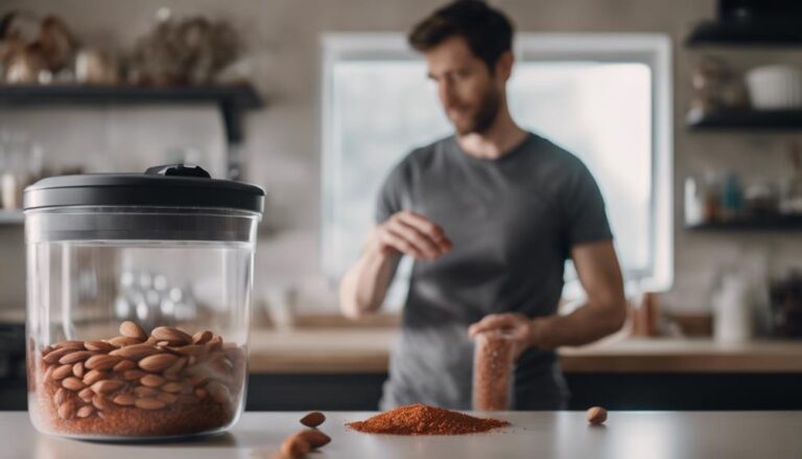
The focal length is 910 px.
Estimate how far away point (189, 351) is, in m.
0.91
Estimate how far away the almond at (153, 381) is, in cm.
88.3
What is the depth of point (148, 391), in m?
0.89
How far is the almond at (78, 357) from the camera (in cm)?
89.1
